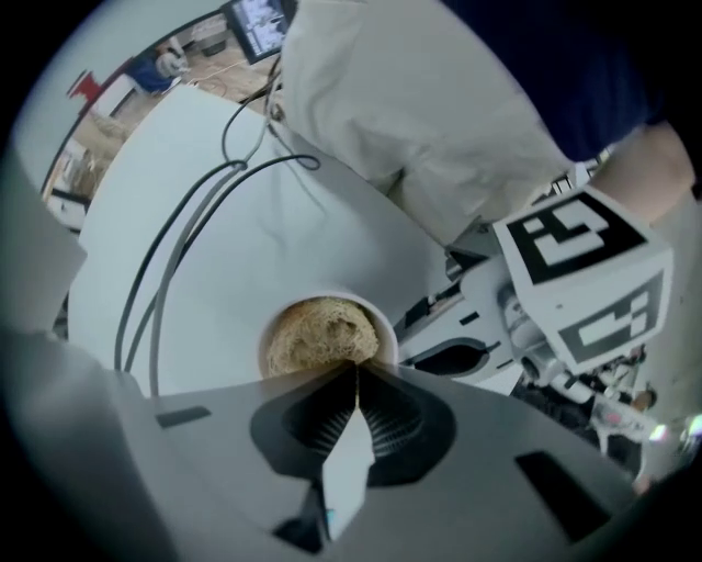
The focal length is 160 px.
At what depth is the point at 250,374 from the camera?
0.162m

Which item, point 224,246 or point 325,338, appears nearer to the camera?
point 325,338

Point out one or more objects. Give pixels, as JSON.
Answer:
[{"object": "sponge", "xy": [319, 336]}]

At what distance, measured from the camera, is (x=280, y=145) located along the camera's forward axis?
0.528 ft

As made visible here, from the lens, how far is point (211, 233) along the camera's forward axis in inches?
5.84

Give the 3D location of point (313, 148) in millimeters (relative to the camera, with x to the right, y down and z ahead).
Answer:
(-56, -166, 173)

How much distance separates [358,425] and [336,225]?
0.270 m

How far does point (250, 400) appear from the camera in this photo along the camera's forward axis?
0.167ft

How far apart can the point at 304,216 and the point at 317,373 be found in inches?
6.10

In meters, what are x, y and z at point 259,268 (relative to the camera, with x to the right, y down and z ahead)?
(-0.106, -0.013, 0.163)

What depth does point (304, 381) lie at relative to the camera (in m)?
0.073

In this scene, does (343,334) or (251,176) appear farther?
(251,176)

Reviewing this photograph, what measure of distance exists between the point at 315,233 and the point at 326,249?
0.072 ft

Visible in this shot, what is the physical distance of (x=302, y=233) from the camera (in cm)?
17.2

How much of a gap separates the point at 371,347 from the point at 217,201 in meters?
0.226

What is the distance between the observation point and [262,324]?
0.165 m

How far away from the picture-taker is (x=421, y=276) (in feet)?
0.663
